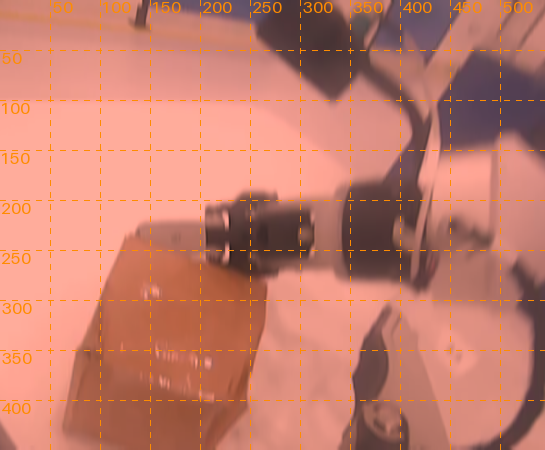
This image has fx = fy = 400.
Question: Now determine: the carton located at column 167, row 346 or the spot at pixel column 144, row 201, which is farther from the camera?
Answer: The spot at pixel column 144, row 201

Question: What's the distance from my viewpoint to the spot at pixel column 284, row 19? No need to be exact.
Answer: 21 cm

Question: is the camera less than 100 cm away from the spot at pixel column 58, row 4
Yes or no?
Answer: No

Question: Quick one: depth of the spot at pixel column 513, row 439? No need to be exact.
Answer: 15 cm

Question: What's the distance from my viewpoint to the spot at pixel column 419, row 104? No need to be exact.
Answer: 21 cm

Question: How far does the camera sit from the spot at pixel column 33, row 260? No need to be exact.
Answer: 26 cm

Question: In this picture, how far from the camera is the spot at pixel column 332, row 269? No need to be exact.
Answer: 22 cm

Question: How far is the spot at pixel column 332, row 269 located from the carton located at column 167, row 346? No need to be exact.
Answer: 10 cm

